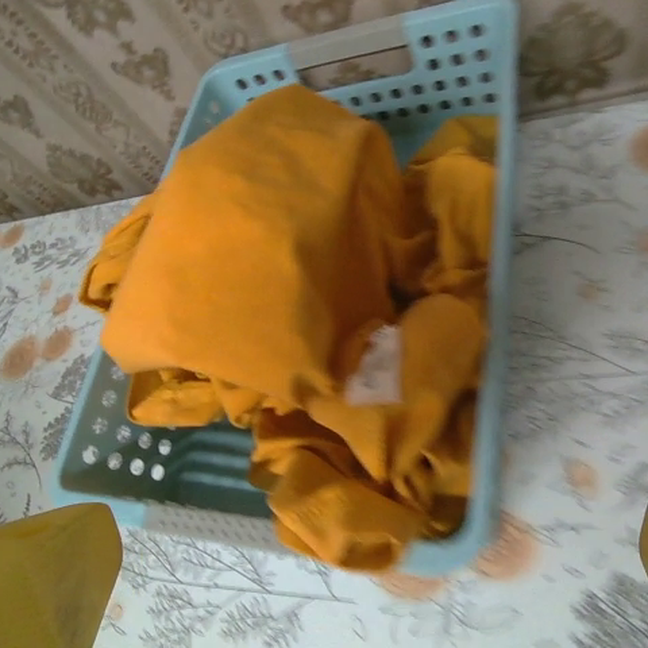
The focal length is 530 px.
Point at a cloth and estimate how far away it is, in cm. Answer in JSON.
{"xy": [290, 246], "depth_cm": 19.3}
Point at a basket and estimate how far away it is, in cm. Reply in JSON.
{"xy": [170, 482], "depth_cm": 31.4}
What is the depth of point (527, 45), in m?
0.33
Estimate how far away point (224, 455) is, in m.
0.32
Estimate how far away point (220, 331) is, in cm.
18.6
